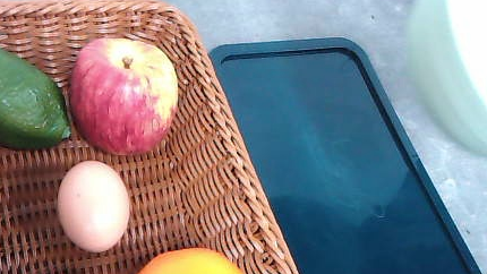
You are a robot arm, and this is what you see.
Is more or less of the apple seen at (124, 83) found on the photo's right half than on its left half? less
Which way should the camera turn, right or left, for the apple seen at (124, 83) to still be visible after whatever is at the centre of the current view has left the frame? left
